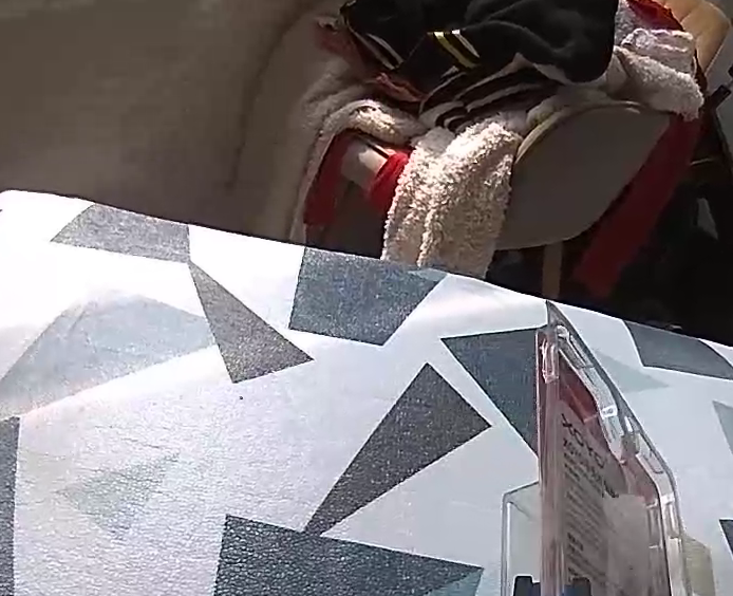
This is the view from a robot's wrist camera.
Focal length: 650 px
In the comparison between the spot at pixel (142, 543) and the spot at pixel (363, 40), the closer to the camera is the spot at pixel (142, 543).
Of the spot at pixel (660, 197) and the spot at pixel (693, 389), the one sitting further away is the spot at pixel (660, 197).
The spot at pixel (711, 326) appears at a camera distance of 108 cm.
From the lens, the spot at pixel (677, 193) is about 111 cm away.
